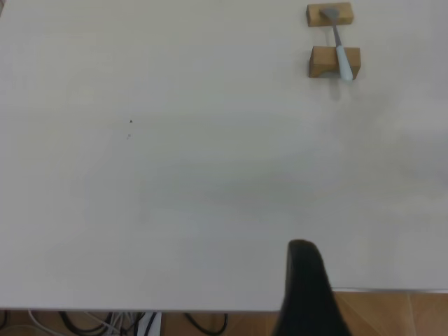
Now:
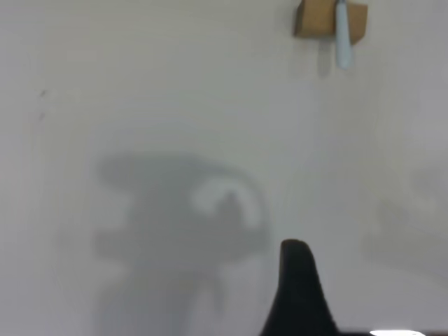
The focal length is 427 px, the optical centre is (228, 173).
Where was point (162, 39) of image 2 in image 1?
[214, 84]
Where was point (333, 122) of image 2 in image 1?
[348, 128]
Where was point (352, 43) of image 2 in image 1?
[352, 71]
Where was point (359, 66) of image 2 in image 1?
[361, 92]
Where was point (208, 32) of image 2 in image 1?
[247, 78]
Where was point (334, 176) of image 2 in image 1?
[355, 165]
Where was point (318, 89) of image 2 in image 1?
[333, 108]
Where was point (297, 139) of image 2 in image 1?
[320, 141]
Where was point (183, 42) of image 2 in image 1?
[229, 85]
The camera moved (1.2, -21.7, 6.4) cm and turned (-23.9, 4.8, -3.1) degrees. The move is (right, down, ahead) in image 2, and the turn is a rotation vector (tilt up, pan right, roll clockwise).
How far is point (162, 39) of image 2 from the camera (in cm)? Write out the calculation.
Match in image 1: (214, 84)
Lens distortion: small
Without the rotation = (214, 84) rotated by (23.9, -4.8, 3.1) degrees = (182, -137)
Parallax in y = -137 − 39 = -176 px
Pixels from centre = -137 − 173 = -310 px
Depth = (focal length × move down − pixels from centre × move ahead) ÷ parallax = (427 × (-21.7) − (-310) × 6.4) ÷ (-176) = (-9265.9 − (-1984)) ÷ (-176) = -7281.9 ÷ (-176) = 41.4 cm
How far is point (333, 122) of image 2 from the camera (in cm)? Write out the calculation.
Match in image 1: (348, 128)
Lens distortion: small
Without the rotation = (348, 128) rotated by (23.9, -4.8, 3.1) degrees = (332, -62)
Parallax in y = -62 − 122 = -184 px
Pixels from centre = -62 − 173 = -235 px
Depth = (focal length × move down − pixels from centre × move ahead) ÷ parallax = (427 × (-21.7) − (-235) × 6.4) ÷ (-184) = (-9265.9 − (-1504)) ÷ (-184) = -7761.9 ÷ (-184) = 42.2 cm
